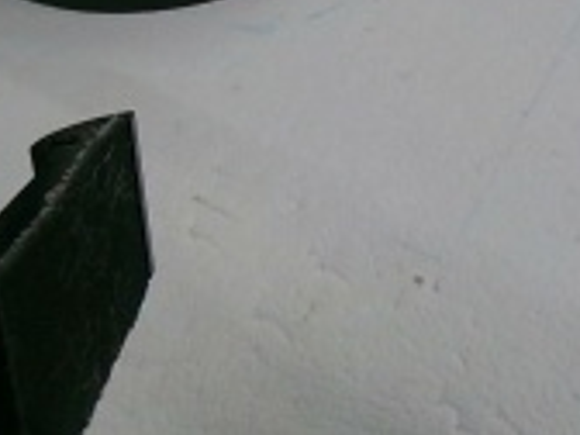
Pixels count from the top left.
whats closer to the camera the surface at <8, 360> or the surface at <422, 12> The surface at <8, 360>.
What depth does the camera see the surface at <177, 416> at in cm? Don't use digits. Sixteen centimetres.
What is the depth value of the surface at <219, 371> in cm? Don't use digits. Seventeen centimetres.
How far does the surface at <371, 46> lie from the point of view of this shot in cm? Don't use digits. Twenty-three centimetres.
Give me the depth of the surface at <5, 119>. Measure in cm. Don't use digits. Twenty-two centimetres.
